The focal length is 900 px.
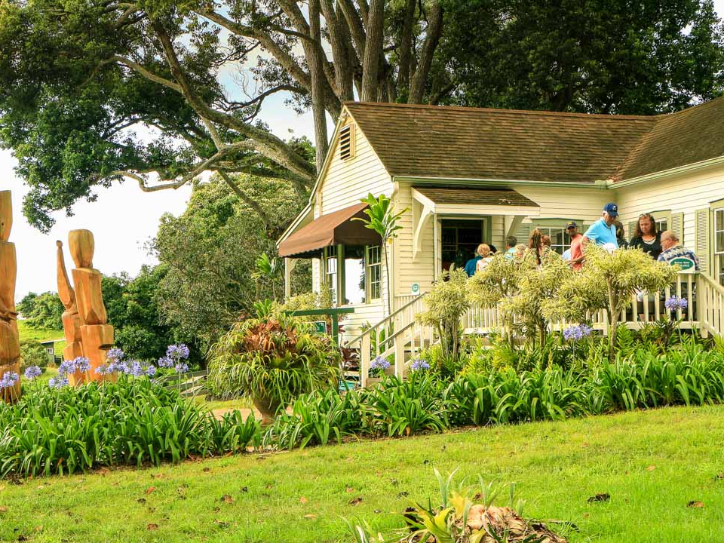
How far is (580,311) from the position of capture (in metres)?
11.6

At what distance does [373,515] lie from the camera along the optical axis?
218 inches

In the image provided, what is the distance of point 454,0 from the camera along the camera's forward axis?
28.2 metres

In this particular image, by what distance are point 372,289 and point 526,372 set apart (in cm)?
960

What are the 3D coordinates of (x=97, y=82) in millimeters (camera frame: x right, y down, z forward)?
(-9552, -6827, 32353)

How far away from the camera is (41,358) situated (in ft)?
145

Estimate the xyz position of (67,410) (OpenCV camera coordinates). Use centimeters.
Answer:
(-305, 144, 928)

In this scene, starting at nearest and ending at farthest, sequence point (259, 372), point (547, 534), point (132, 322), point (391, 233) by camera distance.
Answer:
point (547, 534) → point (259, 372) → point (391, 233) → point (132, 322)

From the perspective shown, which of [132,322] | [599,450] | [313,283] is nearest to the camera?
[599,450]

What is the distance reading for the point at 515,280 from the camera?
41.1ft

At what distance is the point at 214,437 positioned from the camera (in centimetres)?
869

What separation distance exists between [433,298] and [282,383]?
4.16m

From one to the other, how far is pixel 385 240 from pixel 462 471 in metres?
11.2

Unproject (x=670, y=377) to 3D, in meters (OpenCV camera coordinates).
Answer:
(3.32, 1.14, 9.75)

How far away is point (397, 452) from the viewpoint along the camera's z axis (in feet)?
25.6

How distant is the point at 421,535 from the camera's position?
4.28 m

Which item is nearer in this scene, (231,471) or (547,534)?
(547,534)

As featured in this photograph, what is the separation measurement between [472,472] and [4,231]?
6.89 m

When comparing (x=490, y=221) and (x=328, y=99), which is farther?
(x=328, y=99)

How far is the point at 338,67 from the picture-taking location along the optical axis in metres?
29.2

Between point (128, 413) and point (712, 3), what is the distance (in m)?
28.2

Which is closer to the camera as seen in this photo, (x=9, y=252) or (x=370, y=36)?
(x=9, y=252)

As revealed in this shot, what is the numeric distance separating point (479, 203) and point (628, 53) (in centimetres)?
1394
